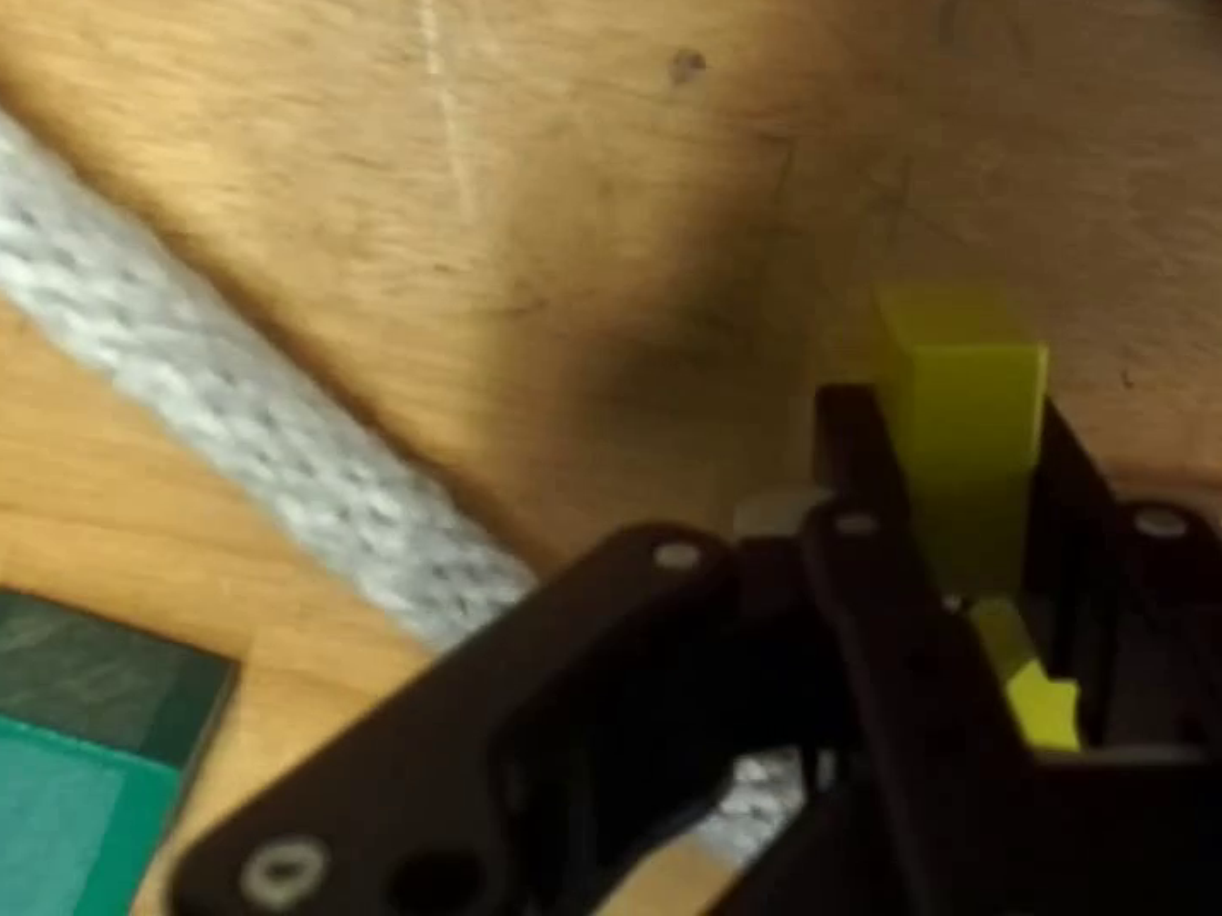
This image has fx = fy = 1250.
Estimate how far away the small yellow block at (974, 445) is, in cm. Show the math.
Real span ≈ 1.7 cm
Opposite edges: (891, 438), (1039, 451)
Span in the image = sqrt((1039 - 891)^2 + (451 - 438)^2) = 149 px
Distance from the camera = focal length * real span / span in the image = 1250 * 1.7 / 149 = 14.3 cm
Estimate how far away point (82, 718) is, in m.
0.170
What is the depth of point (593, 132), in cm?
17.0
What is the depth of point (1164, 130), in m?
0.175
